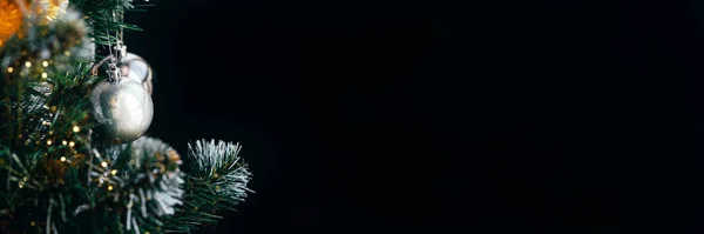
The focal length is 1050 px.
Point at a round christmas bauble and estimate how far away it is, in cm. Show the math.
Location: (121, 109)
Endpoints: (103, 80), (139, 136)
Span in pixels = √((139 - 103)² + (136 - 80)²) = 67 px
Real span ≈ 6.0 cm
Depth = focal length × real span / span in pixels = 1050 × 6.0 / 67 = 94.0 cm
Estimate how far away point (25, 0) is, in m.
0.834
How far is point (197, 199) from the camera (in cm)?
95.7
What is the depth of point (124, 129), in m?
0.950
